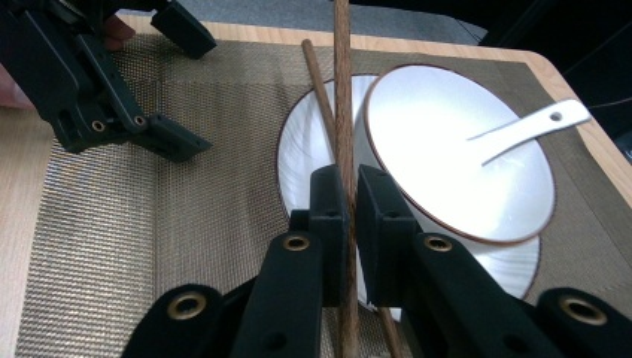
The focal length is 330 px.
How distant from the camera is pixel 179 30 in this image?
8.87 inches

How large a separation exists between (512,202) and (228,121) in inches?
7.35

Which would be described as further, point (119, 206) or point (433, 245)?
point (119, 206)

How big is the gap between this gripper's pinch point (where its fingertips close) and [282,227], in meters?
0.095

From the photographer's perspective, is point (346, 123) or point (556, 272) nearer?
point (346, 123)

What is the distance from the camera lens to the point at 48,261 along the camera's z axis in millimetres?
159

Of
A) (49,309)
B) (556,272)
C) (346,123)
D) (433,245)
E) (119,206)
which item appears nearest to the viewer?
(433,245)

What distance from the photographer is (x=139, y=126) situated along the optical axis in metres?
0.157

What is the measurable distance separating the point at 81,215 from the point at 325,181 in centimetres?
15.3

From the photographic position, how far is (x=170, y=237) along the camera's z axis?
0.180 meters

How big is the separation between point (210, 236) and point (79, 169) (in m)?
0.085

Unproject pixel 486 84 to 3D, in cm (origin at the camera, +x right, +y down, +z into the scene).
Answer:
(18.0, -9.9, 33.9)

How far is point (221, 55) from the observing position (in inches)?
10.18

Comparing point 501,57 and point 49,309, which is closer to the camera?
point 49,309

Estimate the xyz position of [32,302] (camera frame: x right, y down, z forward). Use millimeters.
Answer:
(-132, 58, 150)

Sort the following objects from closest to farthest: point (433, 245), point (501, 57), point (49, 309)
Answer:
point (433, 245) → point (49, 309) → point (501, 57)

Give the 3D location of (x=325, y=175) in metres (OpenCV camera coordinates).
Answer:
(0.003, -0.001, 0.099)

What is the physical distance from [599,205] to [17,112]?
0.451 meters

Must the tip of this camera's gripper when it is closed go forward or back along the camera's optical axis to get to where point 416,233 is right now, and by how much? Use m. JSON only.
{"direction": "back", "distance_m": 0.036}

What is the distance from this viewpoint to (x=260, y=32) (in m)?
0.286

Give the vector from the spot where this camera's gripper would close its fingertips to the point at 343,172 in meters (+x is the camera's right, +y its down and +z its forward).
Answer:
(0.001, -0.009, 0.003)

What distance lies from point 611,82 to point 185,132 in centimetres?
133.0

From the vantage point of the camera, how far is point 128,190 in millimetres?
187

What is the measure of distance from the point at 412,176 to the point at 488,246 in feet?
0.185

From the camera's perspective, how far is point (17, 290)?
151 millimetres

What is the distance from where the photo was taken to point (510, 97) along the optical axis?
0.339m

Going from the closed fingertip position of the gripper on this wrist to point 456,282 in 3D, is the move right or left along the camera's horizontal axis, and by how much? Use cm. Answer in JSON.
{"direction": "right", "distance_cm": 1.7}
